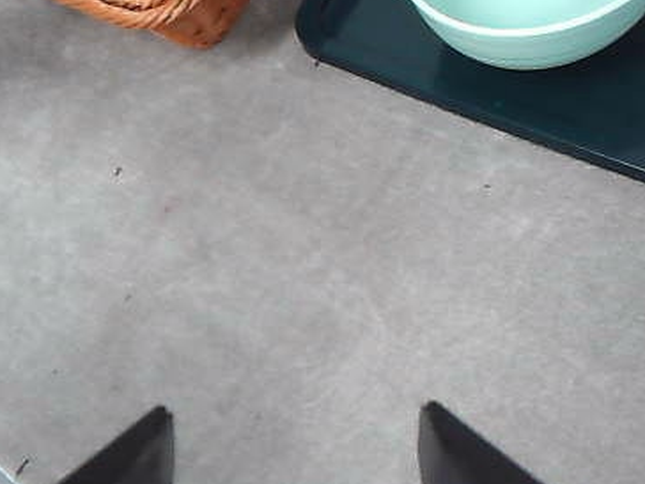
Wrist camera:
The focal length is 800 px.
What's the distance from my viewpoint to the point at (163, 460) (inches)? Just the number.
Answer:
4.4
The point at (66, 359) is how far from the point at (137, 195) (inches)? Just the number.
Answer:
3.6
Are the camera and the point at (277, 142) separated by more than 6.8 inches? (yes/no)
Answer:
Yes
I want to know how far the point at (488, 50) is from the camera. (in inches) Just the number.
Answer:
13.3
please estimate depth for the point at (589, 89)
(in inches) Just the number.
Answer:
14.3
Could you estimate how far the point at (365, 18) is from the camera (inches)? Just the number.
Answer:
16.5
Distance, the point at (488, 50) to the point at (365, 18) (inches)? Just the number.
Answer:
3.9
Work out how far the point at (66, 359) is from the camera's viewpoint. (in inches) Just the number.
Answer:
15.2
